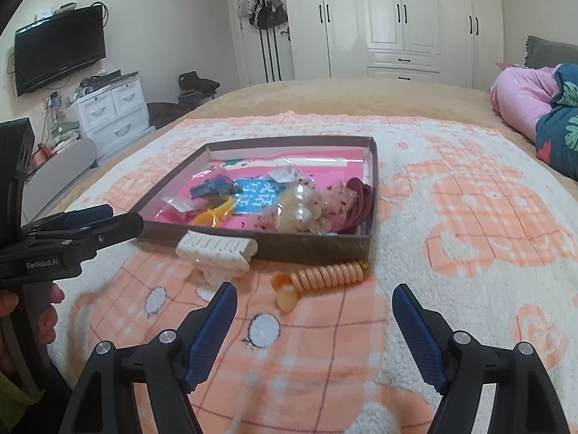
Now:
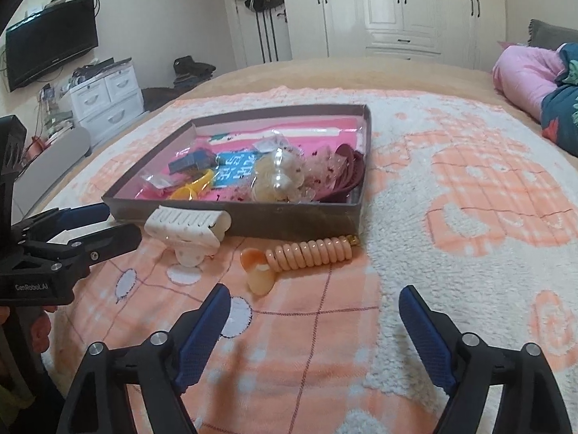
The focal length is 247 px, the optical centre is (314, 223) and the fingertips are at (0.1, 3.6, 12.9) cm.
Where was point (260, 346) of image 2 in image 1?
[290, 353]
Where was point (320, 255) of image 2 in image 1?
[337, 278]
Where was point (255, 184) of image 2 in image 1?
[280, 216]
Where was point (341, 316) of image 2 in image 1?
[356, 328]
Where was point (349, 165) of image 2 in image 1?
[359, 197]
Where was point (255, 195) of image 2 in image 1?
[280, 226]
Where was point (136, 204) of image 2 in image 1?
[161, 226]
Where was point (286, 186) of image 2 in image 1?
[307, 218]
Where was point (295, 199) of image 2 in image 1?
[314, 230]
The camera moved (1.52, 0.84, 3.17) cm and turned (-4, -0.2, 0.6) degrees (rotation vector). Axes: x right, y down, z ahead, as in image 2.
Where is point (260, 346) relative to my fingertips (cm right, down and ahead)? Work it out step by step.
Match in image 1: (290, 353)
Lens distortion: too large to triangulate
Depth ≈ 12.6 cm
Right of the camera ≈ -3.1 cm
Down from the camera ≈ 7.0 cm
Offset = (right, down, depth) − fingertips = (-3.1, 7.0, 12.6) − (0.1, 3.6, 12.9) = (-3.2, 3.4, -0.3) cm
Between the fingers? no
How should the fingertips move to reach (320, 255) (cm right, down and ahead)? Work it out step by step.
Match in image 1: (337, 278)
Lens distortion: small
With the camera's turn undone = (337, 278) rotated by (4, 0.2, -0.6) degrees = (338, 260)
Shift in x = 338 − 320 = 18 px
Pixels from centre = 338 − 314 = 24 px
Depth = (focal length × move right − pixels from centre × move ahead) / shift = (247 × 1.52 − 24 × 3.17) / 18 = (375.44 − 76.08) / 18 = 299.36 / 18 = 16.6 cm
Right of the camera = (x − centre x) × depth / focal length = (320 − 314) × 16.6 / 247 = 0.4 cm
Down from the camera = (y − centre y) × depth / focal length = (255 − 223) × 16.6 / 247 = 2.2 cm
Offset = (right, down, depth) − fingertips = (0.4, 2.2, 16.6) − (0.1, 3.6, 12.9) = (0.3, -1.4, 3.7) cm
Between the fingers? no
